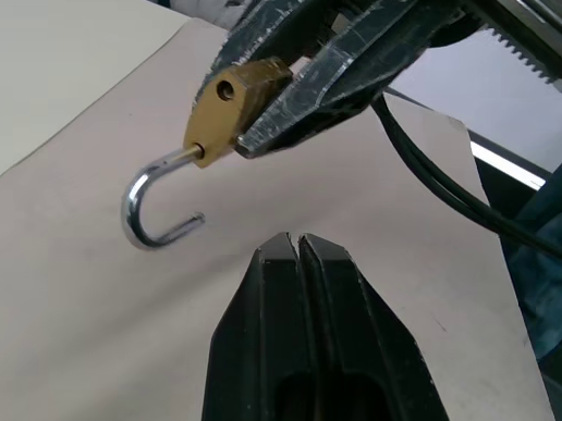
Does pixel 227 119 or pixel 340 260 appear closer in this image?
pixel 340 260

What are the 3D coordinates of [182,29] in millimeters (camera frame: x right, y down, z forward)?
(-113, -207, 488)

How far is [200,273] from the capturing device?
9.58 inches

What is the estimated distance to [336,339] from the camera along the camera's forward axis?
0.064m

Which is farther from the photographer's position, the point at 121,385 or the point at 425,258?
the point at 425,258

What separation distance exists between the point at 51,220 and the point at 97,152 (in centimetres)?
7.2

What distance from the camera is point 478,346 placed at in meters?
0.272

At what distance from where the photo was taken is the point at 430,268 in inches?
12.31

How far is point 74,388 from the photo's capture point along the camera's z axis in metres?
0.176

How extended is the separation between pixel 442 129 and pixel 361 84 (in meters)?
0.440

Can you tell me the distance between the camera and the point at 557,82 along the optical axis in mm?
118

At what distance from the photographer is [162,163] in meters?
0.107

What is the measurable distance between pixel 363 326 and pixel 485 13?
0.313 feet

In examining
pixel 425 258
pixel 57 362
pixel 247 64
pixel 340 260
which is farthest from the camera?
pixel 425 258

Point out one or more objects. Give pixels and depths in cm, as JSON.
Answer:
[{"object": "brass padlock", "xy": [230, 106], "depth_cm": 10.0}]

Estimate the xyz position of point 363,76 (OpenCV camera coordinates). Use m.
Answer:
(0.019, -0.031, 0.102)

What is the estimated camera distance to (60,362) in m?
0.182

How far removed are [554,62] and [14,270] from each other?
23.8cm
